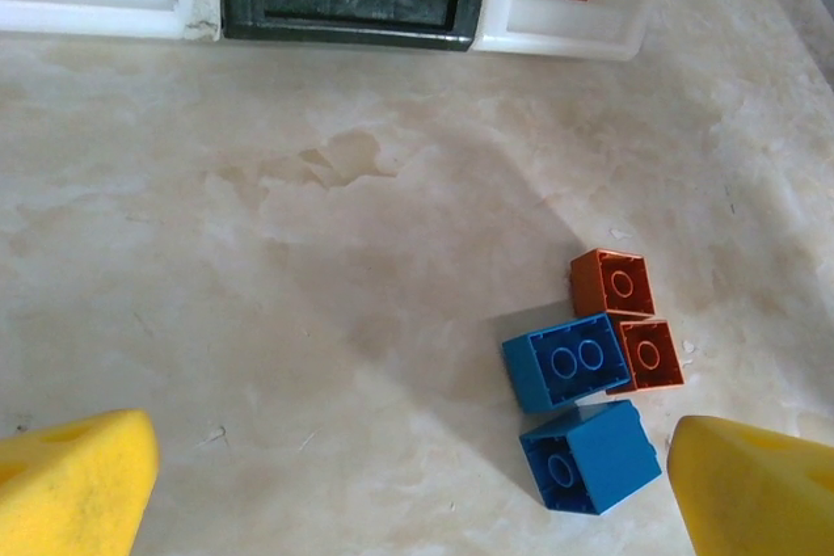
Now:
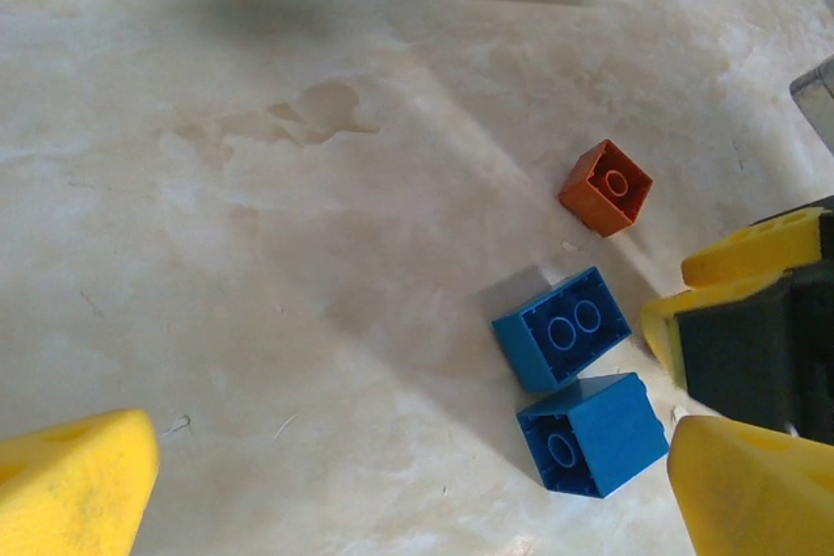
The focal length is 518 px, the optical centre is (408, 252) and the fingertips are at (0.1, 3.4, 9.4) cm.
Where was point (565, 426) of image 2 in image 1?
[564, 447]
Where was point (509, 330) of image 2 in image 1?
[516, 353]
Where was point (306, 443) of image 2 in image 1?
[327, 457]
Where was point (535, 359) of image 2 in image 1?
[536, 381]
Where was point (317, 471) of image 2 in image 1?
[337, 482]
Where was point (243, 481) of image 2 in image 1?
[270, 489]
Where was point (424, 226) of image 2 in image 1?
[436, 260]
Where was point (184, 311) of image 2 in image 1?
[222, 333]
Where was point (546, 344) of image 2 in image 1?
[548, 370]
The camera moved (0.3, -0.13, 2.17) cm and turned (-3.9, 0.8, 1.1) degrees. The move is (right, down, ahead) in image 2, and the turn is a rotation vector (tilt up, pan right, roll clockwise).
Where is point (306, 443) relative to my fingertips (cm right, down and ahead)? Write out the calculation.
Match in image 1: (327, 457)
Lens distortion: small
Corrected for the turn = (327, 457) rotated by (3.9, -0.8, -1.1) degrees = (325, 419)
Disparity in y = 419 - 443 = -24 px
Pixels from centre = 419 - 252 = 167 px
Depth = (focal length * move down - pixels from centre * move ahead) / disparity = (518 * (-0.13) - 167 * 2.17) / (-24) = (-67.34 - 362.39) / (-24) = -429.73 / (-24) = 17.9 cm
Right of the camera = (x - centre x) * depth / focal length = (306 - 408) * 17.9 / 518 = -3.5 cm
Down from the camera = (y - centre y) * depth / focal length = (443 - 252) * 17.9 / 518 = 6.6 cm
From the fingertips = (right, down, depth) - fingertips = (-3.5, 6.6, 17.9) - (0.1, 3.4, 9.4) = (-3.6, 3.2, 8.5) cm
Between the fingers? no
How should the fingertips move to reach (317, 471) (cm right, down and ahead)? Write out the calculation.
Match in image 1: (337, 482)
Lens distortion: small
Corrected for the turn = (337, 482) rotated by (3.9, -0.8, -1.1) degrees = (336, 443)
Disparity in y = 443 - 471 = -28 px
Pixels from centre = 443 - 252 = 191 px
Depth = (focal length * move down - pixels from centre * move ahead) / disparity = (518 * (-0.13) - 191 * 2.17) / (-28) = (-67.34 - 414.47) / (-28) = -481.81 / (-28) = 17.2 cm
Right of the camera = (x - centre x) * depth / focal length = (317 - 408) * 17.2 / 518 = -3.0 cm
Down from the camera = (y - centre y) * depth / focal length = (471 - 252) * 17.2 / 518 = 7.3 cm
From the fingertips = (right, down, depth) - fingertips = (-3.0, 7.3, 17.2) - (0.1, 3.4, 9.4) = (-3.1, 3.9, 7.8) cm
Between the fingers? no
